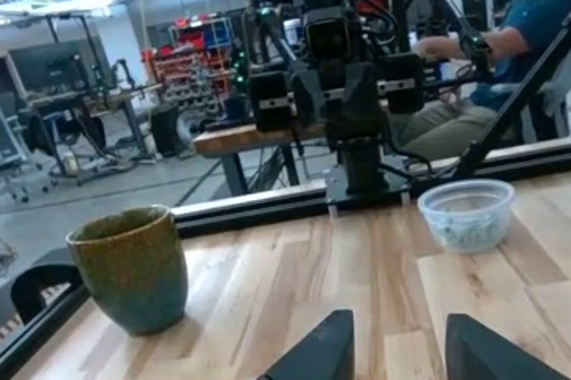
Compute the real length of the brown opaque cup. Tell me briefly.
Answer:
Around 134 millimetres long.
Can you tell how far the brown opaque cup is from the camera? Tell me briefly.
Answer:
It's roughly 483 millimetres from the lens.
